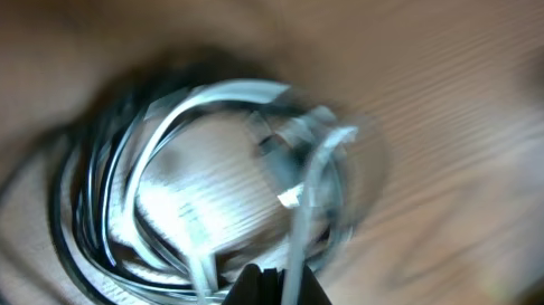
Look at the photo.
more remote of the spot at (479, 139) and the spot at (0, 198) = spot at (479, 139)
the spot at (487, 165) vs the spot at (320, 172) farther = spot at (487, 165)
the spot at (49, 30) vs the spot at (320, 20) farther = spot at (320, 20)
depth of the spot at (271, 18) (millimetres) = 172
3D distance between the spot at (479, 139) and the spot at (271, 18) (millimetres) = 185
3D dist the spot at (487, 165) to the spot at (0, 198) (millimetres) = 305
